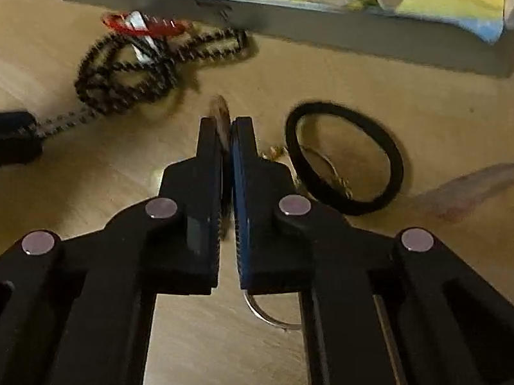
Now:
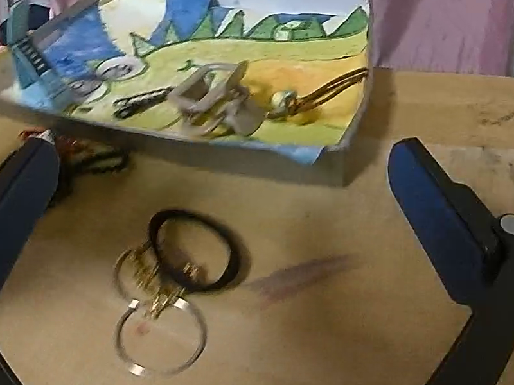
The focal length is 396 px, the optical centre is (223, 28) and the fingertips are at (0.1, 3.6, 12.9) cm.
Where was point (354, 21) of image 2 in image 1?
out of view
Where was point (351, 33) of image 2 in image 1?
out of view
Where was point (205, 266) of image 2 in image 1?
[358, 179]
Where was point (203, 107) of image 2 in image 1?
out of view
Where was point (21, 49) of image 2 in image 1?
out of view
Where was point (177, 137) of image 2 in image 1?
[310, 8]
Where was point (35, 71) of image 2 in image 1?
out of view
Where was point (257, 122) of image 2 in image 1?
out of view
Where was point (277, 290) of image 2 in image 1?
[448, 207]
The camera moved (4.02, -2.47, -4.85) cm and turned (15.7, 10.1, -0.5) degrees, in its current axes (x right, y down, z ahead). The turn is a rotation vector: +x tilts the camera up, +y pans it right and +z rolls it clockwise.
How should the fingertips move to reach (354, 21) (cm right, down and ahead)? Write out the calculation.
Match in image 1: out of view, so can't triangulate
Depth by eye ≈ 36.3 cm
Right of the camera ≈ 12.6 cm
Down from the camera ≈ -0.7 cm
From the fingertips = (right, down, depth) - fingertips = (12.6, -0.7, 36.3) - (0.1, 3.6, 12.9) = (12.5, -4.3, 23.4) cm
Between the fingers? no
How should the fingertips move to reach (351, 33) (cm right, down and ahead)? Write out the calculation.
Match in image 1: out of view, so can't triangulate
Depth by eye ≈ 35.2 cm
Right of the camera ≈ 11.9 cm
Down from the camera ≈ 0.4 cm
From the fingertips = (right, down, depth) - fingertips = (11.9, 0.4, 35.2) - (0.1, 3.6, 12.9) = (11.8, -3.2, 22.3) cm
Between the fingers? no
